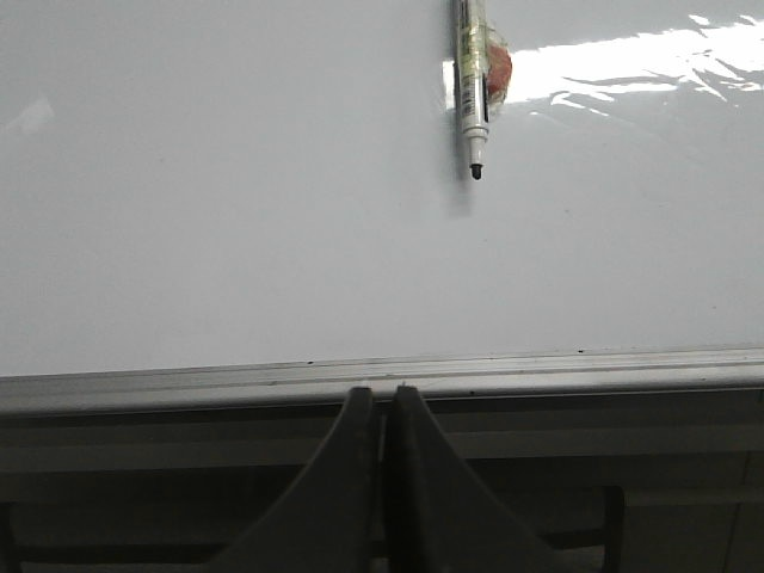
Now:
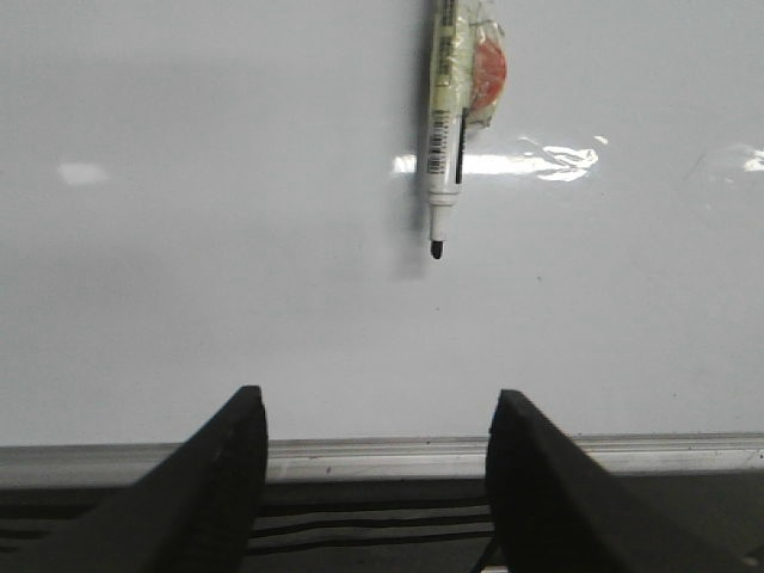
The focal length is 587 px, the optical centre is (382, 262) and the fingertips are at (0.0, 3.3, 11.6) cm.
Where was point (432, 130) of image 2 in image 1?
[463, 89]
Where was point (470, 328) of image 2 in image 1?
[515, 254]
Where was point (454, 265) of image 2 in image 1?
[495, 203]
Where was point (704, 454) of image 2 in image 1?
[761, 362]
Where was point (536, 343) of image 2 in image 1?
[574, 265]
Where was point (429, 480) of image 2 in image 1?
[497, 394]
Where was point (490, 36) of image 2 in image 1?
[495, 41]
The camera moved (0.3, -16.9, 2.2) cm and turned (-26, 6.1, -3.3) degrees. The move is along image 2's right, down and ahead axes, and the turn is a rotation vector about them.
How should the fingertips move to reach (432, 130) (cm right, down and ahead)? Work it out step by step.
Same point in image 1: (463, 89)
Lens distortion: small
Corrected for the turn = (463, 89) rotated by (26, -6.1, 3.3) degrees = (435, -264)
Parallax in y = -264 - 130 = -394 px
Pixels from centre = -264 - 262 = -526 px
Depth = (focal length · move down - pixels from centre · move ahead) / parallax = (587 · (-16.9) - (-526) · 2.2) / (-394) = (-9920.3 - (-1157.2)) / (-394) = -8763.1 / (-394) = 22.2 cm
Right of the camera = (x - centre x) · depth / focal length = (432 - 382) · 22.2 / 587 = 1.9 cm
Down from the camera = (y - centre y) · depth / focal length = (130 - 262) · 22.2 / 587 = -5.0 cm
Offset = (right, down, depth) - fingertips = (1.9, -5.0, 22.2) - (0.0, 3.3, 11.6) = (1.9, -8.3, 10.6) cm
Would the fingertips close on that exact spot? no
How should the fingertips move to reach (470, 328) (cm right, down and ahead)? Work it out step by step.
Same point in image 1: (515, 254)
Lens distortion: small
Corrected for the turn = (515, 254) rotated by (26, -6.1, 3.3) degrees = (470, -24)
Parallax in y = -24 - 328 = -352 px
Pixels from centre = -24 - 262 = -286 px
Depth = (focal length · move down - pixels from centre · move ahead) / parallax = (587 · (-16.9) - (-286) · 2.2) / (-352) = (-9920.3 - (-629.2)) / (-352) = -9291.1 / (-352) = 26.4 cm
Right of the camera = (x - centre x) · depth / focal length = (470 - 382) · 26.4 / 587 = 4.0 cm
Down from the camera = (y - centre y) · depth / focal length = (328 - 262) · 26.4 / 587 = 3.0 cm
Offset = (right, down, depth) - fingertips = (4.0, 3.0, 26.4) - (0.0, 3.3, 11.6) = (4.0, -0.3, 14.8) cm
Would the fingertips close on that exact spot? no
